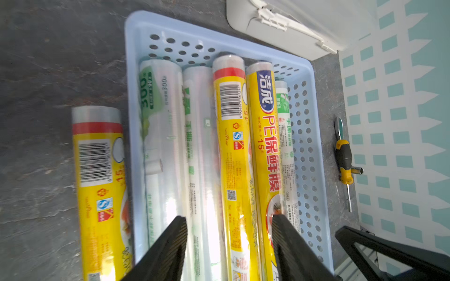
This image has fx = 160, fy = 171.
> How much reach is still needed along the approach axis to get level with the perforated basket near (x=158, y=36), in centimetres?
10.9 centimetres
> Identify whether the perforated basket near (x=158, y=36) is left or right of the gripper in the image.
left
